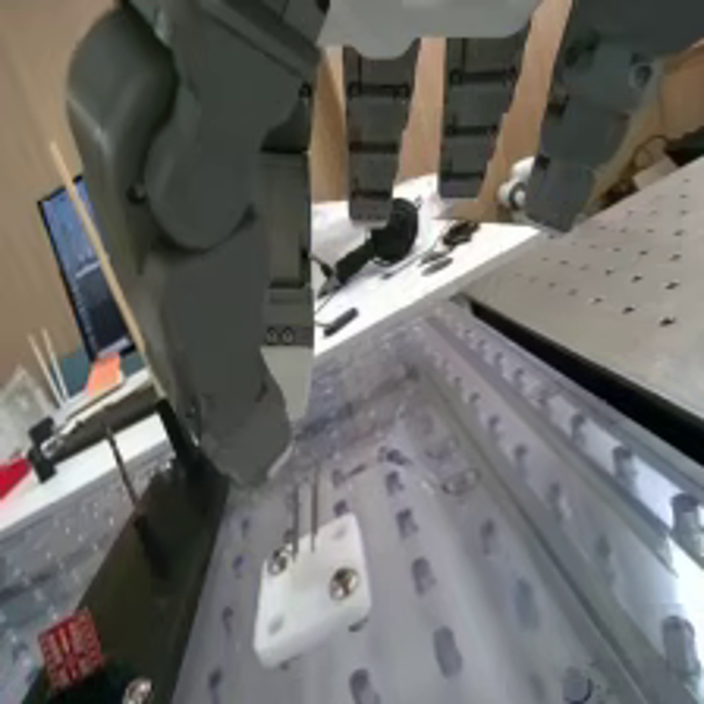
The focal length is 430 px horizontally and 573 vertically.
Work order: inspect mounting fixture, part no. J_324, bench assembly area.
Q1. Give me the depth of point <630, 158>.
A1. 108.2 in or so.

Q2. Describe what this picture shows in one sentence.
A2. A dark grey robotic hand reaches over a clear, perforated surface holding a small white block with metal screws and two thin pins, with a cluttered white desk and a screen in the background.

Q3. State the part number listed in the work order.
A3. J_324

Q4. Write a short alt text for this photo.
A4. Robotic hand above a white block with pins

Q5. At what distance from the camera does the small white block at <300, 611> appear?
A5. That's 5.6 in.

